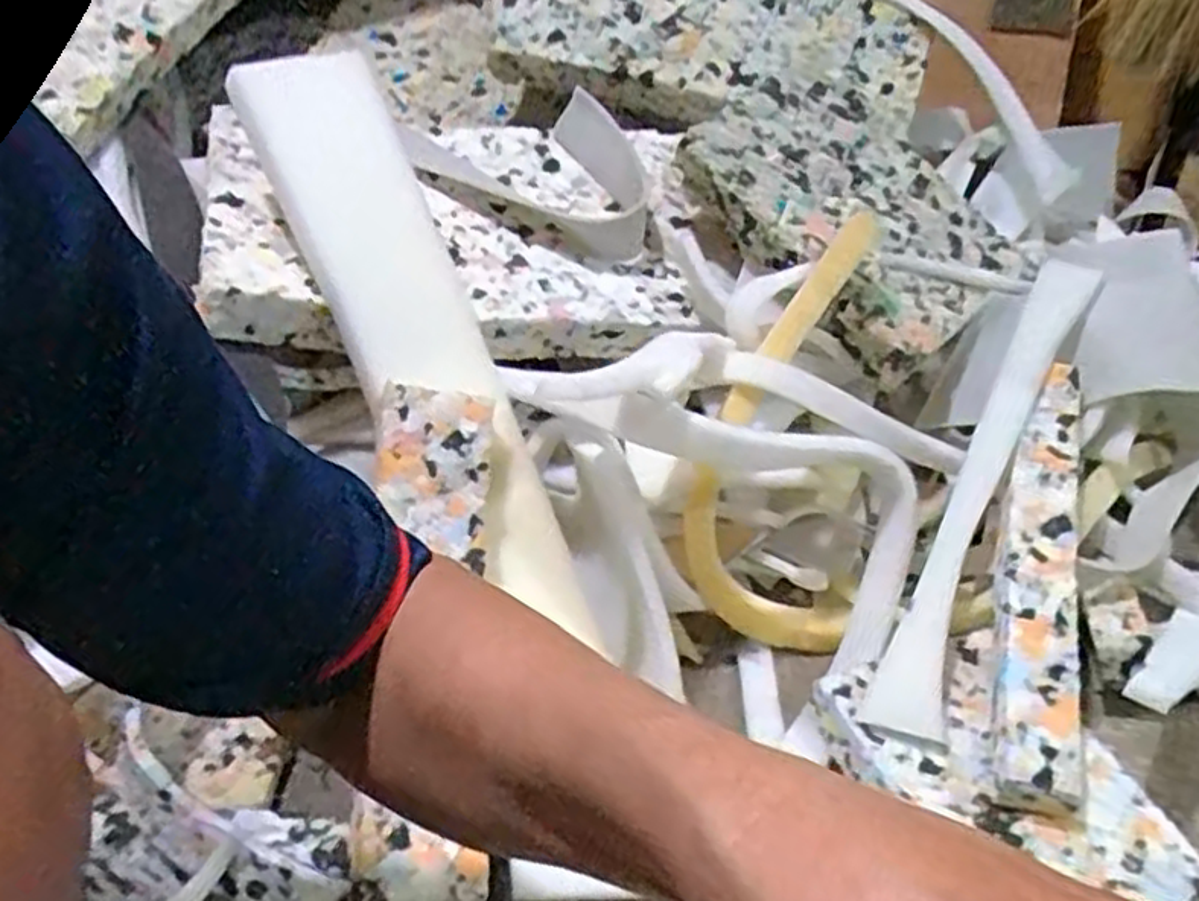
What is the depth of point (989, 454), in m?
0.644
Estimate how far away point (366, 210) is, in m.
0.615
